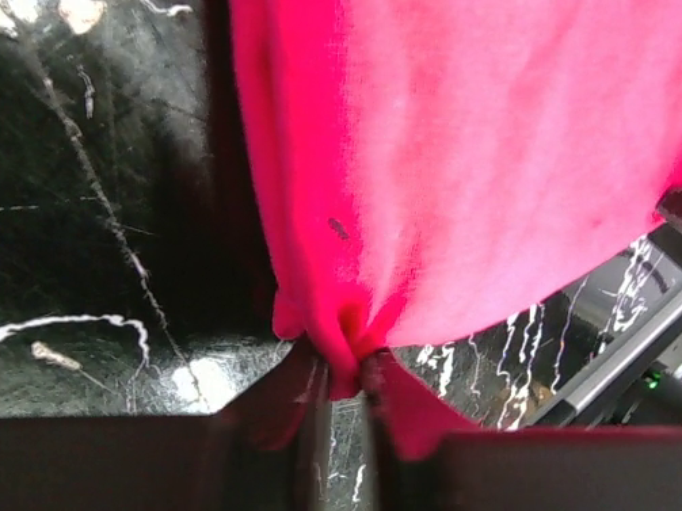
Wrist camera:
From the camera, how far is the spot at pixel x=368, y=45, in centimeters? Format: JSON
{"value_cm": 11.1}
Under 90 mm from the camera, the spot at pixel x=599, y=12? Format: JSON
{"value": false}
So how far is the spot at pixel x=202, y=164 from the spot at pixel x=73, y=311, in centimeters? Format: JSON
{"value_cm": 3.9}
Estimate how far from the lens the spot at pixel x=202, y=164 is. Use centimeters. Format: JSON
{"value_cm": 10.8}
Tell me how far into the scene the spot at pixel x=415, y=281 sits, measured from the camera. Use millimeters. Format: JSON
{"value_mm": 151}
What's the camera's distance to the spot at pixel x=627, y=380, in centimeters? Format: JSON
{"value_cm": 36.9}
